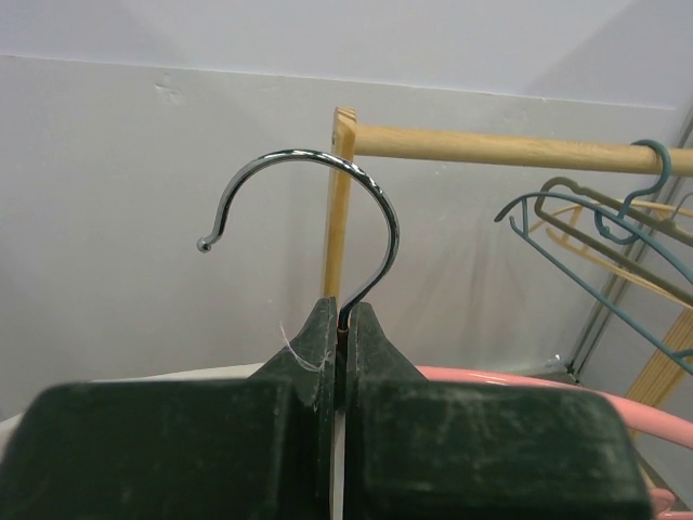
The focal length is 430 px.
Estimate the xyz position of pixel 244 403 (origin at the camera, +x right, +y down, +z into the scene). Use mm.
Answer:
(-8, 11, 33)

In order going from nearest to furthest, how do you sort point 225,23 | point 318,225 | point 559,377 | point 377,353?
point 377,353, point 225,23, point 318,225, point 559,377

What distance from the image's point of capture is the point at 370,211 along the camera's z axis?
669 millimetres

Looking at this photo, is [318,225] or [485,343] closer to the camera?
[318,225]

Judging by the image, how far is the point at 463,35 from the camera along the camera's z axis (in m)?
0.565

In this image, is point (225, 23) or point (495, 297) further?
point (495, 297)

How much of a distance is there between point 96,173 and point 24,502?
0.607 m

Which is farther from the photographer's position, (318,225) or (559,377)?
(559,377)

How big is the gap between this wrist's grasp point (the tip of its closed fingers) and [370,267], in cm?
57.6

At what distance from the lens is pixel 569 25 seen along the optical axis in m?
0.590

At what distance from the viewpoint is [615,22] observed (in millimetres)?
603

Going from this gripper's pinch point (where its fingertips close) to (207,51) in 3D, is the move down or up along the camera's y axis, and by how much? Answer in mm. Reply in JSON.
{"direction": "up", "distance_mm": 268}

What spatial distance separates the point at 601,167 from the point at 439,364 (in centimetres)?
57.2

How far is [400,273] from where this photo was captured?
745mm

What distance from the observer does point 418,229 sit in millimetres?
706

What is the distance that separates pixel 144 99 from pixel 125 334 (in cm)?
36.8

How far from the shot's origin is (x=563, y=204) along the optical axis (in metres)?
0.738

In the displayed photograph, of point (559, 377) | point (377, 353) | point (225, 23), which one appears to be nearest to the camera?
point (377, 353)

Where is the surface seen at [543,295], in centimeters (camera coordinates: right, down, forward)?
(40.1, 6.8, 86.3)

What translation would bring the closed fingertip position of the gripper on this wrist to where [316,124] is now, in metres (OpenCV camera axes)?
(-0.039, -0.205, 0.428)

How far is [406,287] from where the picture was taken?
0.765m

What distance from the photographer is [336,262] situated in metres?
0.441

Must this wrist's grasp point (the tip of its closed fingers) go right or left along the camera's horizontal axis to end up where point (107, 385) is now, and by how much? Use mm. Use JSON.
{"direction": "left", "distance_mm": 17}

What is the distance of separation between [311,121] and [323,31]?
11.0 centimetres

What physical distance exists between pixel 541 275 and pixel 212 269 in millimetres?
619

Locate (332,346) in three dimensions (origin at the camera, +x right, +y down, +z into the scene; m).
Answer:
(-0.003, 0.020, 0.101)
